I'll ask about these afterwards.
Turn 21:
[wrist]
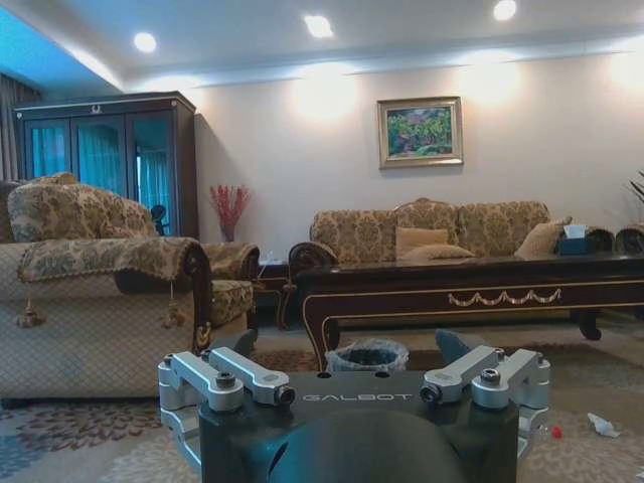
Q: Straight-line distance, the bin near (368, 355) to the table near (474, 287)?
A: about 0.59 m
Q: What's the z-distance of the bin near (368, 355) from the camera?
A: about 1.32 m
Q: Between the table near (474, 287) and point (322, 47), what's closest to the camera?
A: the table near (474, 287)
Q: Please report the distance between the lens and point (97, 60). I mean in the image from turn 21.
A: about 3.49 m
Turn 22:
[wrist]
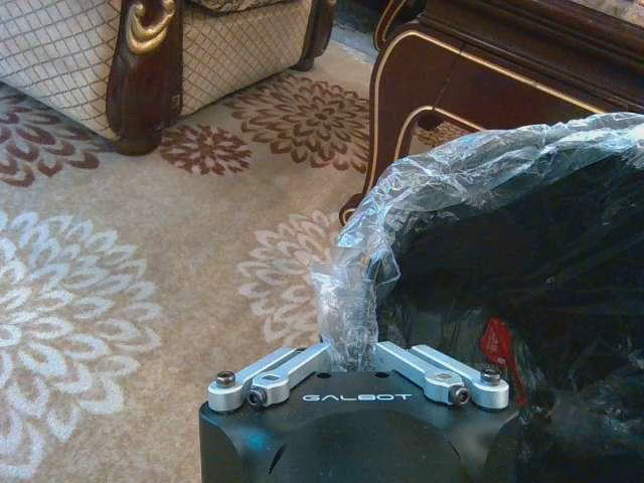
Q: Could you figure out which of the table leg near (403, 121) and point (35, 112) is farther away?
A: point (35, 112)
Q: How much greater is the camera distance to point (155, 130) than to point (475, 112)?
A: about 0.22 m
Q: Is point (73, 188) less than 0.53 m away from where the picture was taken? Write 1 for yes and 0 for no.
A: 0
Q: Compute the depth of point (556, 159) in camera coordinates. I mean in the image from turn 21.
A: about 3.68 m
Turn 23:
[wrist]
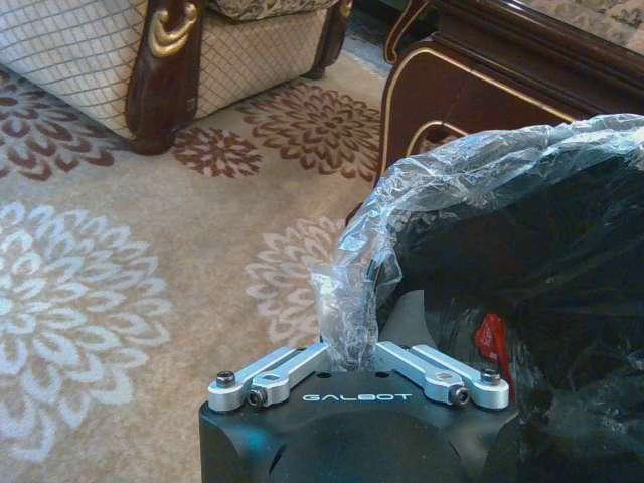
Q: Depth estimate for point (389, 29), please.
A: about 2.35 m
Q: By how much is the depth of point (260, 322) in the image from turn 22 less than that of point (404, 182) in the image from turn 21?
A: 3.11 m
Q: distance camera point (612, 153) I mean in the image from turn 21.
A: about 3.66 m
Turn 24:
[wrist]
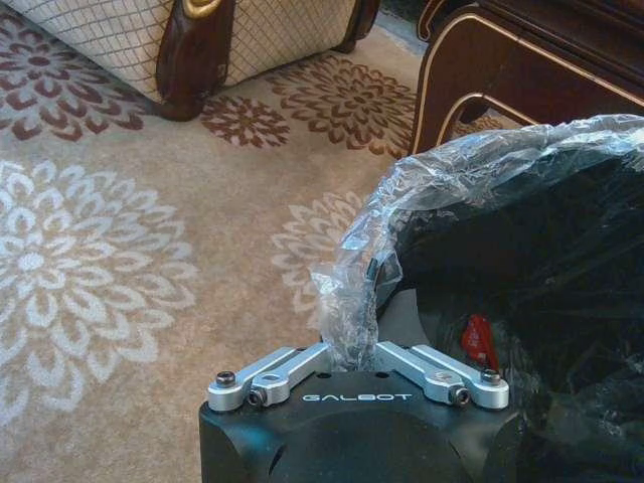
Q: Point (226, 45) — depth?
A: about 0.85 m
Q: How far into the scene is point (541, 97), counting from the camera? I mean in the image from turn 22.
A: about 0.59 m
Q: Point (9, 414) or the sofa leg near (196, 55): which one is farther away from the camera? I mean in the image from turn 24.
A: the sofa leg near (196, 55)
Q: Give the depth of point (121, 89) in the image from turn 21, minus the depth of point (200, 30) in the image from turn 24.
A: 3.12 m
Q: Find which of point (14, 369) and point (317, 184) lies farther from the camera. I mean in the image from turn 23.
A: point (317, 184)
